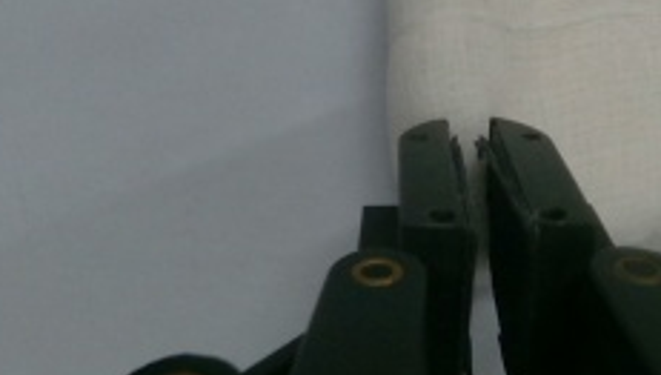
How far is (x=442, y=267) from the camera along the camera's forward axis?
75mm

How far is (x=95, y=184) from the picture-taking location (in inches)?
4.87

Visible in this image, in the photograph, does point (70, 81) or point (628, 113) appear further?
point (70, 81)

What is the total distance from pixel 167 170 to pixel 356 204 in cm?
3.7

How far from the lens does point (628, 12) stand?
0.385 feet

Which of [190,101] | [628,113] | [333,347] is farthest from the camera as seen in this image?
[190,101]

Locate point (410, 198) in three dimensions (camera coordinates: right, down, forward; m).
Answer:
(0.010, 0.001, 0.079)

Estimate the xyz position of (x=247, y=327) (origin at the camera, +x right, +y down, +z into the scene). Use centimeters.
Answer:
(-1.4, 2.5, 11.6)

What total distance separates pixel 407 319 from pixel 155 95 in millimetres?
86

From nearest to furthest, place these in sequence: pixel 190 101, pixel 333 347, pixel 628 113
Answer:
pixel 333 347 < pixel 628 113 < pixel 190 101

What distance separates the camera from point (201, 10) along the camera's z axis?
0.448ft

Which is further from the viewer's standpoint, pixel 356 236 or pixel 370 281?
pixel 356 236

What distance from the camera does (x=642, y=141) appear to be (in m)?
0.104

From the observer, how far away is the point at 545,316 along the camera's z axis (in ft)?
0.244

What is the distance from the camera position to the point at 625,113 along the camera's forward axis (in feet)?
0.348

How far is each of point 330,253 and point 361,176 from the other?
0.017m

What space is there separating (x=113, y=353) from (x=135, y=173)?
0.108 ft

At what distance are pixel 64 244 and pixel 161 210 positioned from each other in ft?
0.058

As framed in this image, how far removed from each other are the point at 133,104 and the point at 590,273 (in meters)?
0.096

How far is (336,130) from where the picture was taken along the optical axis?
0.423ft

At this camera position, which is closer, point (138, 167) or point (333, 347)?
point (333, 347)

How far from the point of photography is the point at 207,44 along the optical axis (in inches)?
5.28

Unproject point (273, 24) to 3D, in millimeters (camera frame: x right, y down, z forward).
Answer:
(-12, -36, 136)
